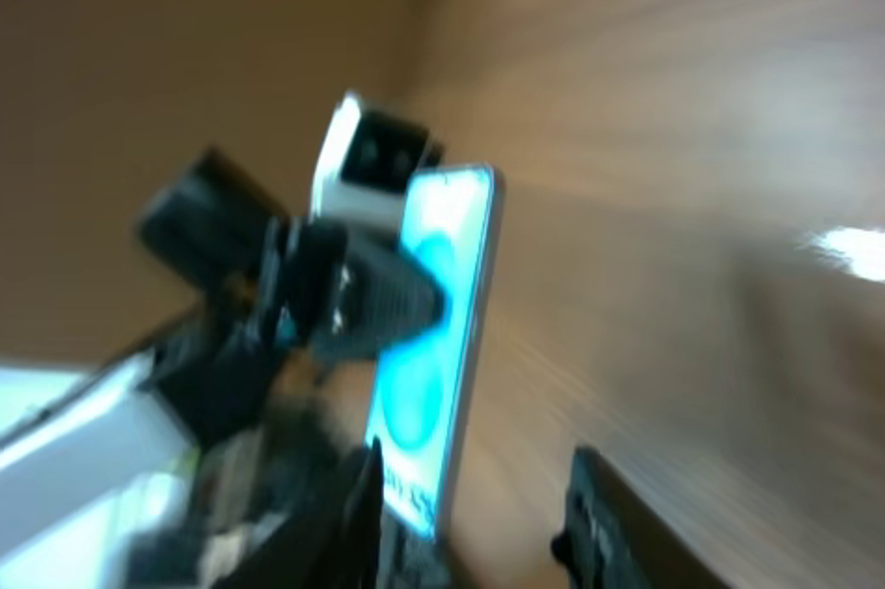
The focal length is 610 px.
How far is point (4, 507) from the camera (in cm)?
32.6
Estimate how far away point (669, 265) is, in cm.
39.0
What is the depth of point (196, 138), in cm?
83.4
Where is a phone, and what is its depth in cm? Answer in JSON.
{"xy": [453, 194], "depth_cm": 25.0}
